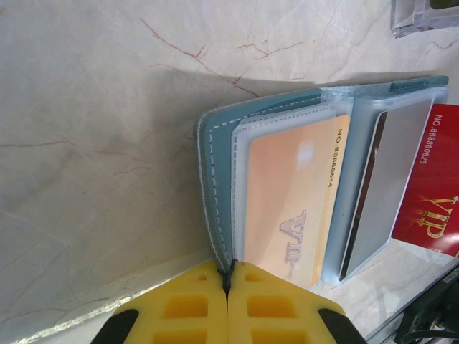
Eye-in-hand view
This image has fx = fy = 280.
### Which side of the frame, right or left, would you cut away to lose the red credit card seen at (427, 220) while keeping the tan credit card seen at (294, 163)?
[A] left
[B] right
B

### If only the left half of the picture were blacked out, would the red credit card seen at (427, 220) be mostly blacked out too?
[A] no
[B] yes
A

